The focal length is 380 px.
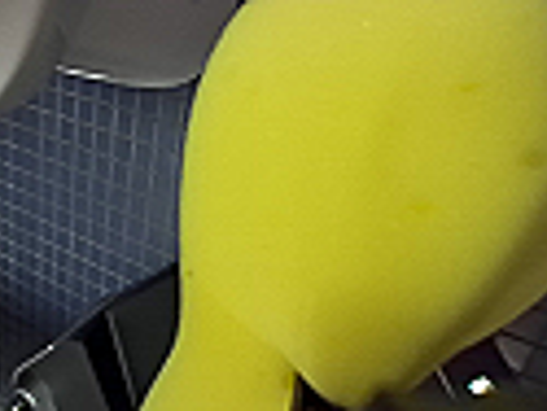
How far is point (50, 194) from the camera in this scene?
890 mm

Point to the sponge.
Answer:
(391, 185)

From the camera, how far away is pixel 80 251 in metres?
0.89

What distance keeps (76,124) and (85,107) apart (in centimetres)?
4.7

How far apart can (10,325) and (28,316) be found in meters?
0.10

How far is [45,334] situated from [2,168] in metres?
0.46

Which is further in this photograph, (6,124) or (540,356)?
(6,124)

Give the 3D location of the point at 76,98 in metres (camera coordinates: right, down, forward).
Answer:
(-0.410, -0.224, 0.787)

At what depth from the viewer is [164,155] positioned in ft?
2.40

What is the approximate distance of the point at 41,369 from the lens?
554mm

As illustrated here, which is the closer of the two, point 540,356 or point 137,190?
point 540,356

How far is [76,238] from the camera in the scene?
0.89m

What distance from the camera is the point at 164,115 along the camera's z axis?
28.02 inches

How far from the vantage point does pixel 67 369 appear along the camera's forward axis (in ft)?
1.73

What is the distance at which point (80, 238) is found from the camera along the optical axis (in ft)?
2.89

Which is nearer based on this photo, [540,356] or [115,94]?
[540,356]

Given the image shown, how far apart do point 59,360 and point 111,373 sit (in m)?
0.08

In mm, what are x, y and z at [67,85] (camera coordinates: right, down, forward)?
(-430, -252, 790)
